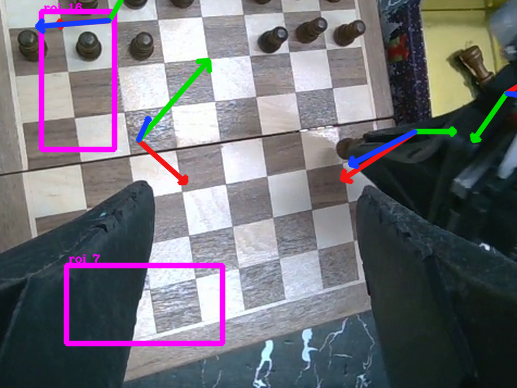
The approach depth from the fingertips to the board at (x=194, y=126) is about 0.130 m.
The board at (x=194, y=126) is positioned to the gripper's left.
